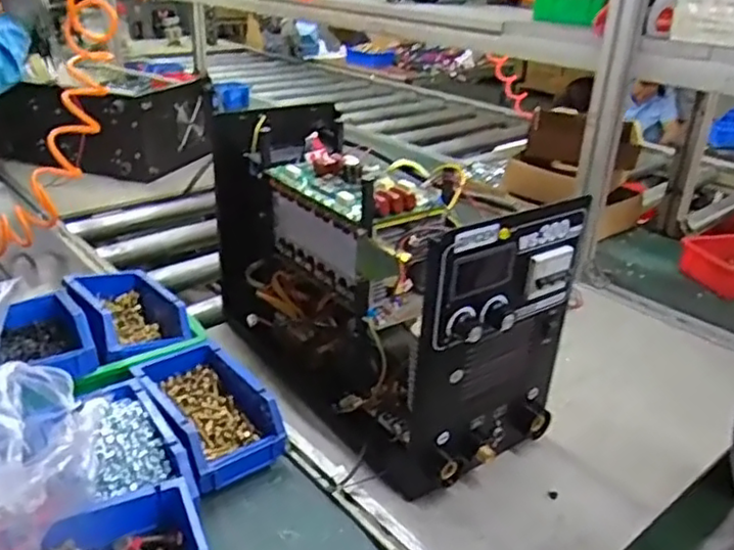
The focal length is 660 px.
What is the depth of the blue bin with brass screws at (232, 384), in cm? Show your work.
Opposite edges: (183, 349), (254, 473)
Real size ≈ 15.3 cm
Size in the image = √((254 − 183)² + (473 − 349)²) = 143 px
Depth = focal length × real size ÷ size in the image = 660 × 15.3 ÷ 143 = 70.6 cm
